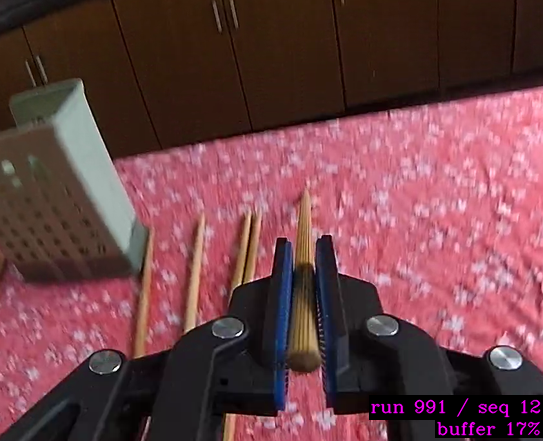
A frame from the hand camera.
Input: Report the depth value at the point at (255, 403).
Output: Looks like 7.2 cm.
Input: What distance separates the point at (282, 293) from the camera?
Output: It's 9.6 cm away.
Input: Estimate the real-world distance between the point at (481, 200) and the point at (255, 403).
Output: ~28.6 cm
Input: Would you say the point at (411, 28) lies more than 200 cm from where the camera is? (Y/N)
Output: N
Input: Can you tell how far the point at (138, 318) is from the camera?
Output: Close to 27.0 cm.
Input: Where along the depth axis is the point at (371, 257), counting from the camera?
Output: Its depth is about 27.9 cm.
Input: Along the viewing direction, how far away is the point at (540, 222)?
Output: Approximately 26.1 cm.
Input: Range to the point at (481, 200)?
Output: 29.4 cm or so.
